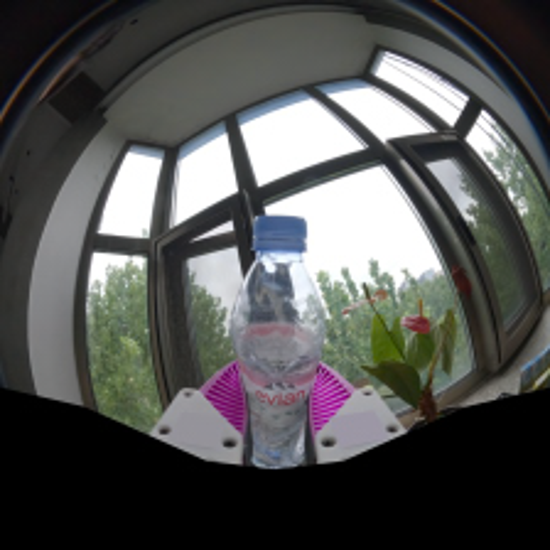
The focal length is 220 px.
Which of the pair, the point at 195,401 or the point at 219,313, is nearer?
the point at 195,401

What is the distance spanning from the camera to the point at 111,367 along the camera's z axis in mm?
711

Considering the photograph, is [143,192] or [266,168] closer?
[266,168]

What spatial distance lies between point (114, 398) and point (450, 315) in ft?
4.166

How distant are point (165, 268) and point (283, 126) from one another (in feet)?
3.765

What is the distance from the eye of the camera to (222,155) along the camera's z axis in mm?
1274

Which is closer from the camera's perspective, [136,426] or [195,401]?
[195,401]

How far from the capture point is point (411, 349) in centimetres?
39.1

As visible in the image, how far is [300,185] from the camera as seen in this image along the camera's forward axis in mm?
931

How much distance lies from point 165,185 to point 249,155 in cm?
67.6

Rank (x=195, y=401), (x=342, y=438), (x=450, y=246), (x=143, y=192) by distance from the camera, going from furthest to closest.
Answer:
1. (x=143, y=192)
2. (x=450, y=246)
3. (x=195, y=401)
4. (x=342, y=438)

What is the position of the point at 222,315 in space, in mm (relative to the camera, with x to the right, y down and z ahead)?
(-221, 172, 867)

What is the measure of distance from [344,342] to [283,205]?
0.650m

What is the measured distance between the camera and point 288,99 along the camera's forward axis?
4.146 ft

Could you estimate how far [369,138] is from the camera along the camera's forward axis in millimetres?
885

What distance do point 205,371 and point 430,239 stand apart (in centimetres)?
107.9

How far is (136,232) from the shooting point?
1.081 m

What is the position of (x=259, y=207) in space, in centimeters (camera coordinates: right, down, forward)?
(-7.6, -31.1, 96.8)

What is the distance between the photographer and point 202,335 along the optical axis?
0.866 meters

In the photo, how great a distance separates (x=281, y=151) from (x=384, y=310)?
1007 mm

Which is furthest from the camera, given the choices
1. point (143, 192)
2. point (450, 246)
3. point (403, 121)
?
point (143, 192)

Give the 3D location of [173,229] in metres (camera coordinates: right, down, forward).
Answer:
(-0.528, -0.231, 1.006)

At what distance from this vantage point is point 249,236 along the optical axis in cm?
82.0
